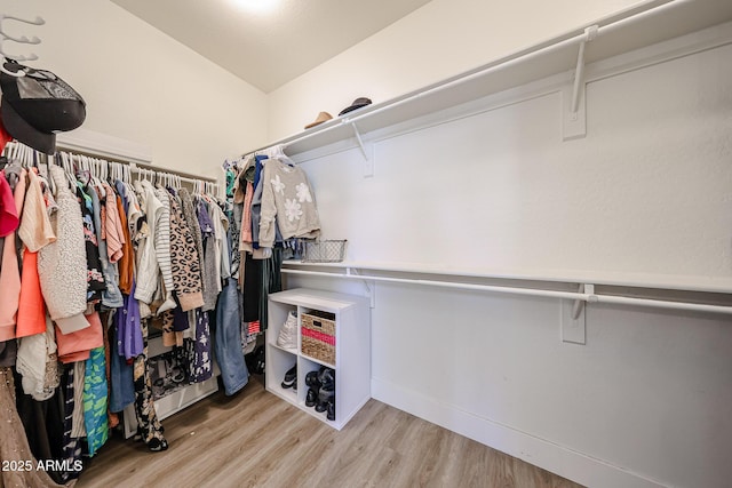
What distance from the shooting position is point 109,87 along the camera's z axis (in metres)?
1.48

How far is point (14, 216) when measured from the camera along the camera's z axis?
0.93 metres

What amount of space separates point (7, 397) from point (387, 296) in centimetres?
175

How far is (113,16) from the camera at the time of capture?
149cm

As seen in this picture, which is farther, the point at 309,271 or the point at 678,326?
the point at 309,271

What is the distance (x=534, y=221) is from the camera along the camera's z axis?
3.93ft

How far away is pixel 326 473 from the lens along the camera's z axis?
3.85 ft

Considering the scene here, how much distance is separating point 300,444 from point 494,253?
1.51 meters

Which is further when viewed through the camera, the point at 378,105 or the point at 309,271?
the point at 309,271

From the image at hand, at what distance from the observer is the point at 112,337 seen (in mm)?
1281

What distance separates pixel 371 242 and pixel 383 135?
28.9 inches

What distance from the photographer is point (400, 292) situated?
5.32 feet

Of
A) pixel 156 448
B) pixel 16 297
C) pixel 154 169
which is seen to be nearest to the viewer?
pixel 16 297

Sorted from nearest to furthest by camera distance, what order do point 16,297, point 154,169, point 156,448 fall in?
point 16,297 < point 156,448 < point 154,169

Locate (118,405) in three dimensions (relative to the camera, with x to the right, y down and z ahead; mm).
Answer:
(-1278, 833, 1246)

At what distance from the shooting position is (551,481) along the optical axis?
1118 mm

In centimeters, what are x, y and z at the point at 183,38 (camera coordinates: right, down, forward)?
(-132, -149, 175)

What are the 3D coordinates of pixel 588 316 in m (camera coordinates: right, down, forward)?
(1.02, 0.33, 1.10)

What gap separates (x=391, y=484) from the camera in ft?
3.68

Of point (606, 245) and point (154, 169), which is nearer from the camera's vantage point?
point (606, 245)

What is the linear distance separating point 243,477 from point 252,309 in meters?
0.90

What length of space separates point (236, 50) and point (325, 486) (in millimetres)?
2822

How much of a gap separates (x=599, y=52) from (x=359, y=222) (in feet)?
4.67
